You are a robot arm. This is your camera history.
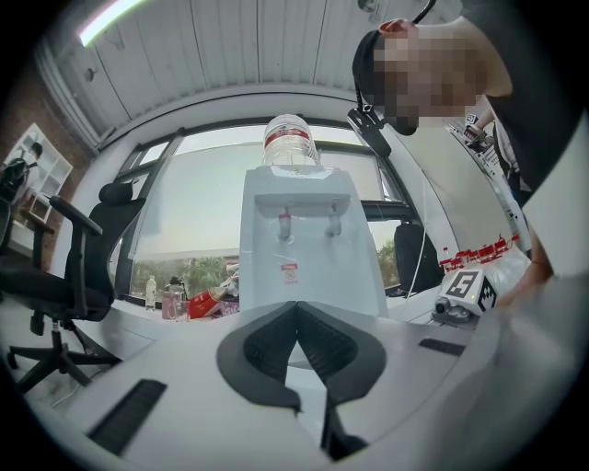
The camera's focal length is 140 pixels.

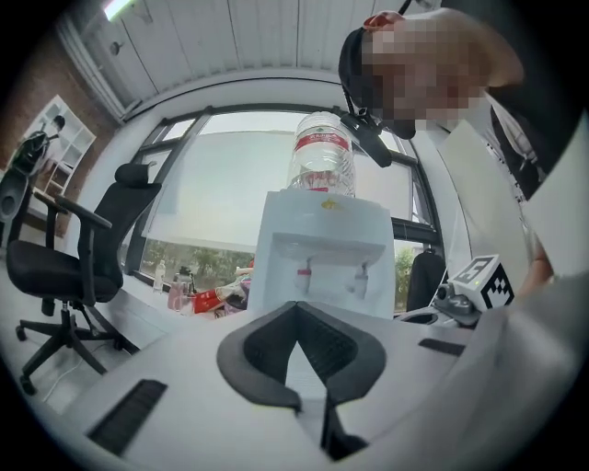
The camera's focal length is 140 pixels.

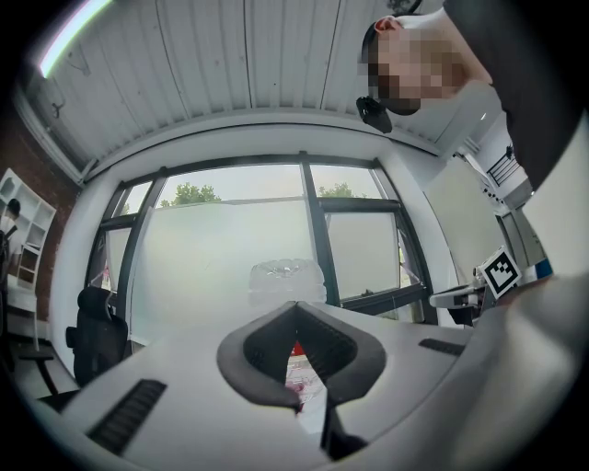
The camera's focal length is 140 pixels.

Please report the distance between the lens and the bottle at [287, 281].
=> 0.34 m
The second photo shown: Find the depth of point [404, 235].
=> 0.90 m
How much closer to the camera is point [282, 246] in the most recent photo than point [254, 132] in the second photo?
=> 0.20 m
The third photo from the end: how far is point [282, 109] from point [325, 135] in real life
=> 0.65 m
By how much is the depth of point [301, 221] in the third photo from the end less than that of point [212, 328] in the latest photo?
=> 0.41 m
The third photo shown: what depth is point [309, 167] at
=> 1.23 m
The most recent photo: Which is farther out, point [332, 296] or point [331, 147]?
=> point [331, 147]
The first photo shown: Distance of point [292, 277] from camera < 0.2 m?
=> no
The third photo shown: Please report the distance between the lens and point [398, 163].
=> 1.13 m
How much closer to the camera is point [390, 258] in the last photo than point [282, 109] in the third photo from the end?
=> 0.30 m
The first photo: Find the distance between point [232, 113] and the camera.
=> 1.35 m
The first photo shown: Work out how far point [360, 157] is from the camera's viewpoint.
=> 1.39 m
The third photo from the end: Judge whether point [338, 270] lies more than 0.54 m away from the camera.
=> no
